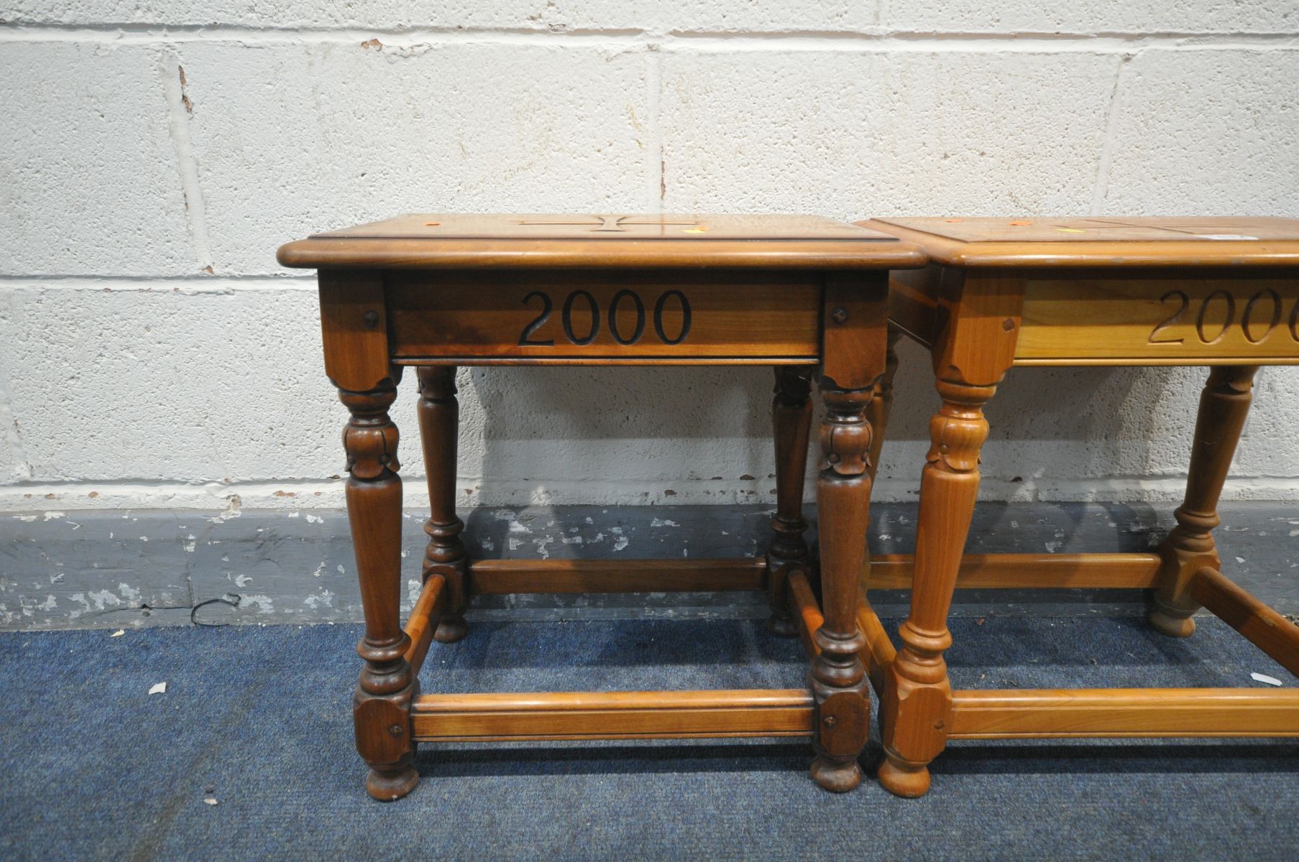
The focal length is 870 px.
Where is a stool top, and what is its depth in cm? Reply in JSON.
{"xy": [603, 244], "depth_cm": 56.3}
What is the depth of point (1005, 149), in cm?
85.3
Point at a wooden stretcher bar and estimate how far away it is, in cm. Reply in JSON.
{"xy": [611, 715], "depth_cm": 67.5}
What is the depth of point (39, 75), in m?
0.80
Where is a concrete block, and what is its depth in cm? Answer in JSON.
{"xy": [408, 135], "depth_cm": 82.6}
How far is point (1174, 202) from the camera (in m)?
0.87
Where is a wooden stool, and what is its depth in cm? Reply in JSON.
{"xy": [605, 323], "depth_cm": 58.6}
